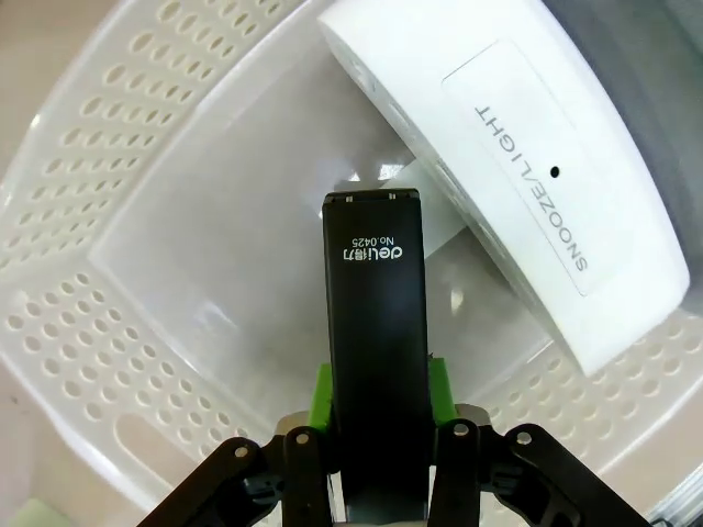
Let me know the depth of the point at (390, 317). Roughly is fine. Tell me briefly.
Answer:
Seen from the camera, the point at (390, 317) lies at a depth of 11 cm.
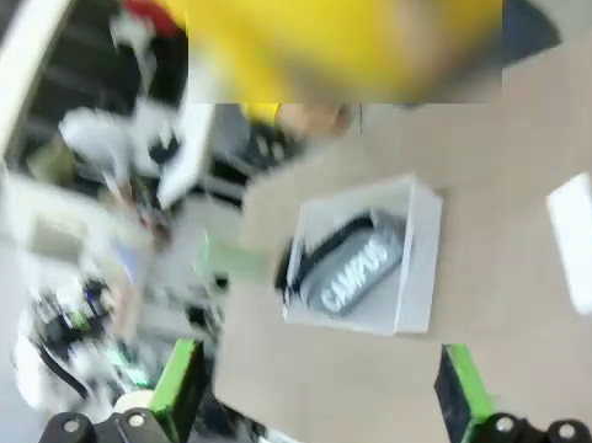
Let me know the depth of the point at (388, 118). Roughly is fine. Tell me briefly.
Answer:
Seen from the camera, the point at (388, 118) lies at a depth of 79 cm.
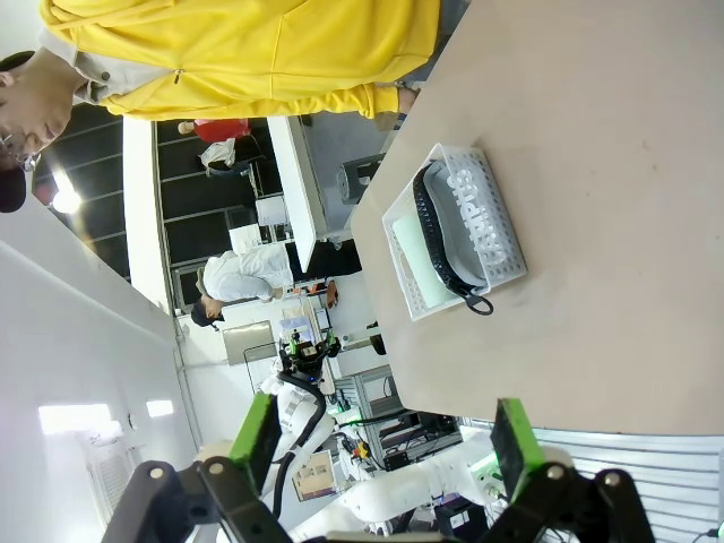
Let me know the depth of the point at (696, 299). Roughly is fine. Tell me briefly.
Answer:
Seen from the camera, the point at (696, 299) lies at a depth of 28 cm.
